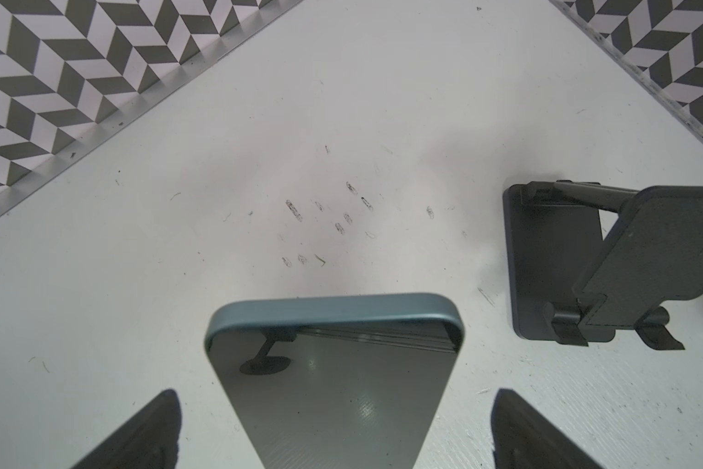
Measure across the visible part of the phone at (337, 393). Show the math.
Real span ≈ 6.9 cm
Opposite edges: (229, 398), (444, 389)
Apparent span = √((444 - 229)² + (398 - 389)²) = 215 px
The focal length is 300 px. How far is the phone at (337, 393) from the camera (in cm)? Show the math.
Depth = focal length · real span / apparent span = 300 · 6.9 / 215 = 9.6 cm
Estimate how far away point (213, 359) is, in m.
0.085
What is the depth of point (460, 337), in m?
0.082
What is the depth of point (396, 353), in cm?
8.6
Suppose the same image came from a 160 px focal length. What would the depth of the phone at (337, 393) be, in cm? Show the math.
Depth = focal length · real span / apparent span = 160 · 6.9 / 215 = 5.1 cm
